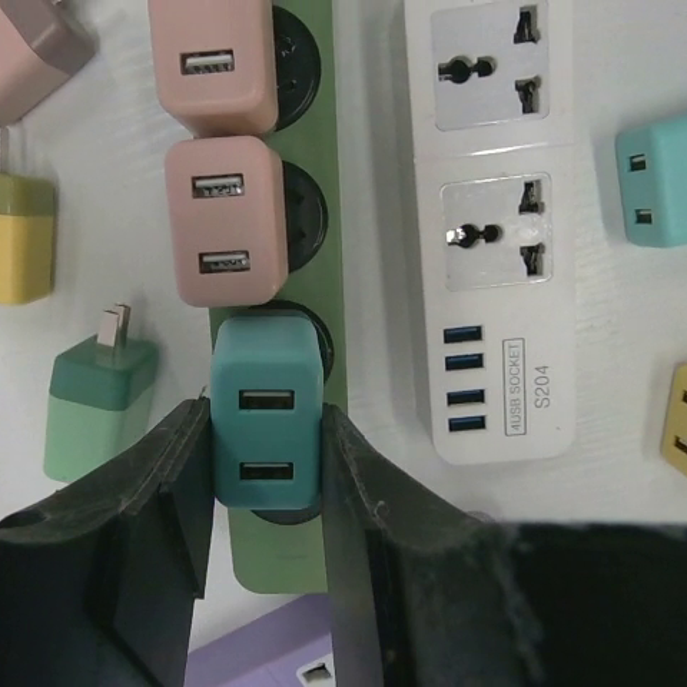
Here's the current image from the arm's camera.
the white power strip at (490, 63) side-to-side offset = 6.5 cm right
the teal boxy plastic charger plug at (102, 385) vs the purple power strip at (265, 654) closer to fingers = The teal boxy plastic charger plug
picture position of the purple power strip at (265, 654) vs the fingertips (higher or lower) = Lower
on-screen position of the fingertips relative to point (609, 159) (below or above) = Below
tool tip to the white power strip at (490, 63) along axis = 9.1 cm
